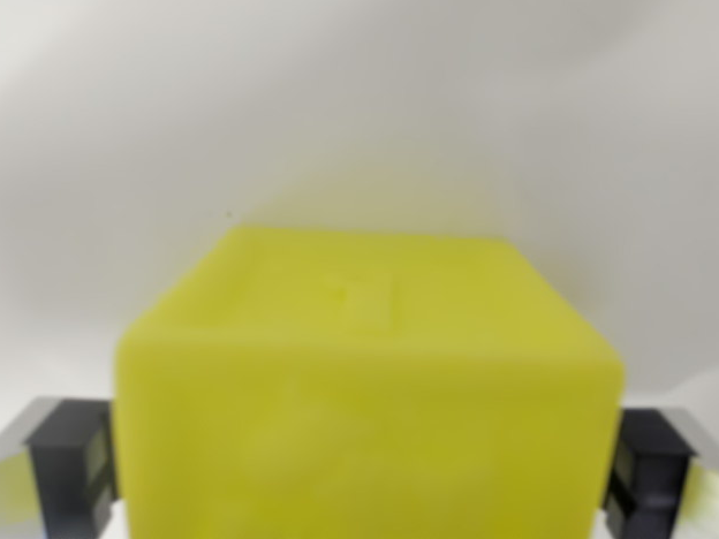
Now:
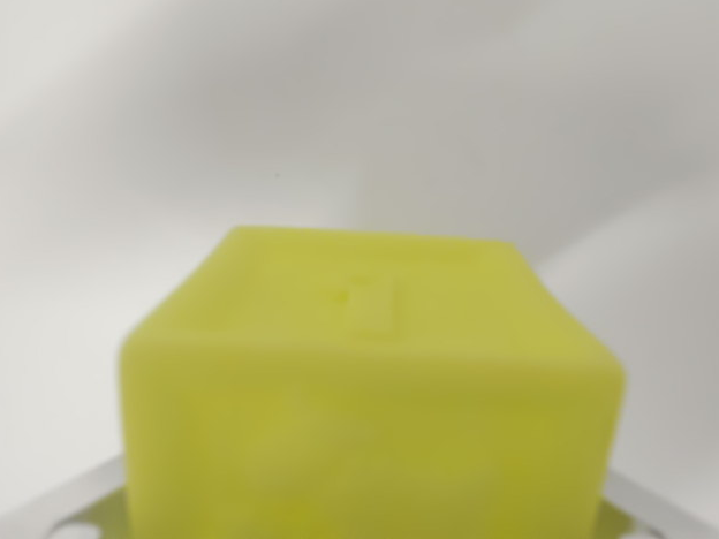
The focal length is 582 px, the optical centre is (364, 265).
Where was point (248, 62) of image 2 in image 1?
[188, 48]
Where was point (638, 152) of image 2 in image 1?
out of view
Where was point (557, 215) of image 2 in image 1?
[642, 271]
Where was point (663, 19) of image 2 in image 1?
out of view
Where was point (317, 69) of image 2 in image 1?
[291, 58]
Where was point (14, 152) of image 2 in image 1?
out of view
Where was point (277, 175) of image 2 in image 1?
[234, 214]
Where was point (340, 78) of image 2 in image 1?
[326, 72]
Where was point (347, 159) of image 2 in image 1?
[337, 190]
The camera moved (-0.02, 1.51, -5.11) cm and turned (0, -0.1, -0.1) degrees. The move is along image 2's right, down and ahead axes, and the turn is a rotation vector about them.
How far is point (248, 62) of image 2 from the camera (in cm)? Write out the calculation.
Match in image 1: (188, 48)
Lens distortion: small
Corrected for the turn = (188, 48) rotated by (0, 0.1, 0.1) degrees = (189, 48)
Shift in x = 189 - 248 = -59 px
Pixels from centre = 189 - 364 = -175 px
Depth = (focal length * move right - pixels from centre * move ahead) / shift = (582 * (-0.02) - (-175) * (-5.11)) / (-59) = (-11.64 - 894.25) / (-59) = -905.89 / (-59) = 15.4 cm
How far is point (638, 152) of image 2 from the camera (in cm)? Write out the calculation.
Match in image 1: out of view, so can't triangulate
Depth by eye ≈ 16.0 cm
